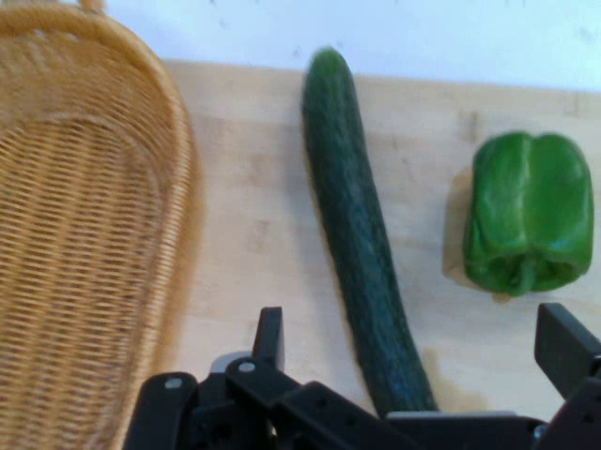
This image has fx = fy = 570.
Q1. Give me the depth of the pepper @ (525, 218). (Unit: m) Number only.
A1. 0.289

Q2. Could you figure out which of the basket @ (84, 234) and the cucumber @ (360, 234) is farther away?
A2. basket

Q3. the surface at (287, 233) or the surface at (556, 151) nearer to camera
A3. surface at (556, 151)

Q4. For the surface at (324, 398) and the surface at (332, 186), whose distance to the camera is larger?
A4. surface at (332, 186)

